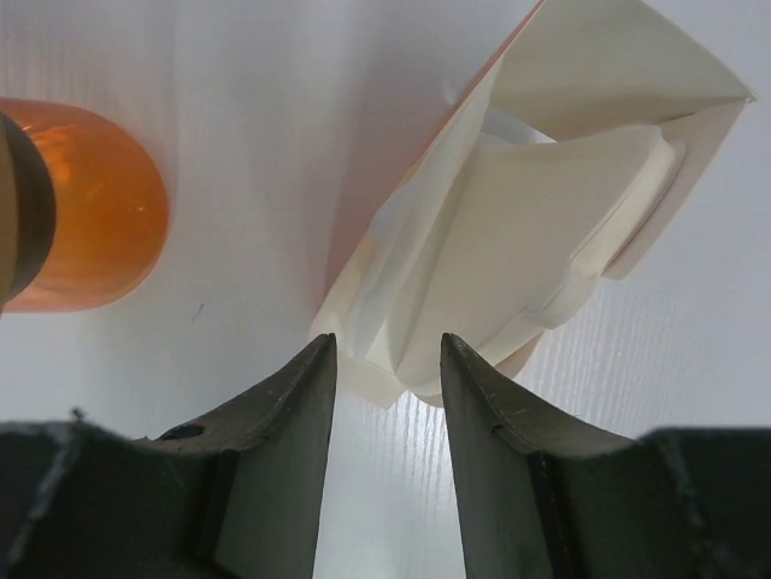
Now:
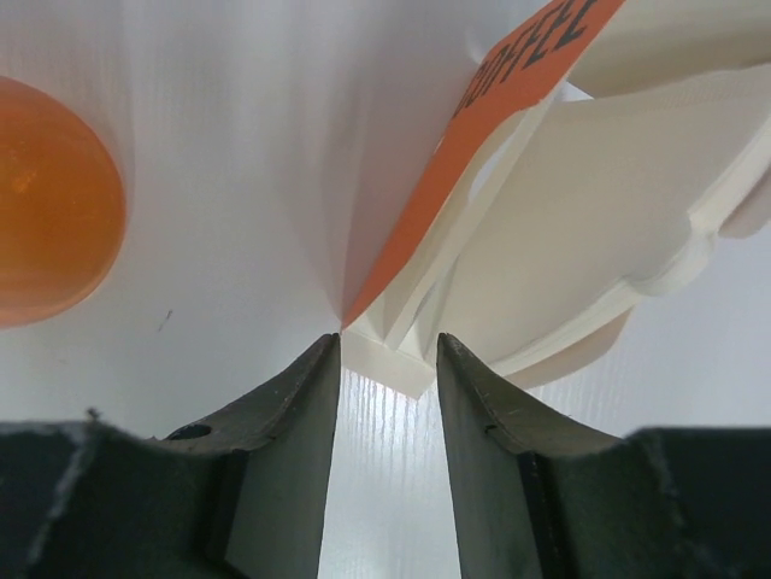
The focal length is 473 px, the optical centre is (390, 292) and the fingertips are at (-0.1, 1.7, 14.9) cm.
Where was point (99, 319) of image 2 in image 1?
[143, 309]
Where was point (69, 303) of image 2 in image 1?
[119, 294]
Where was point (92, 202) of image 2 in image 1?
[143, 210]
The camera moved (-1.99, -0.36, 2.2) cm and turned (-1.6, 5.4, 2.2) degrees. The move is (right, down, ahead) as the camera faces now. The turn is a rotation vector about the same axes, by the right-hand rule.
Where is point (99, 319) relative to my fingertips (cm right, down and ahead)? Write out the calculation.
Match in image 1: (143, 309)
Lens distortion: small
Corrected for the turn = (143, 309) rotated by (1.6, -5.4, -2.2) degrees = (84, 307)
Parallax in x = 84 - 99 = -15 px
Pixels from centre = 84 - 390 = -306 px
Depth = (focal length * move right - pixels from centre * move ahead) / parallax = (473 * (-1.99) - (-306) * 2.2) / (-15) = (-941.27 - (-673.2)) / (-15) = -268.07 / (-15) = 17.9 cm
Right of the camera ~ -11.2 cm
Down from the camera ~ 1.0 cm
Offset = (right, down, depth) - fingertips = (-11.2, 1.0, 17.9) - (-0.1, 1.7, 14.9) = (-11.1, -0.7, 3.0) cm
Would closing now pinch that exact spot? no
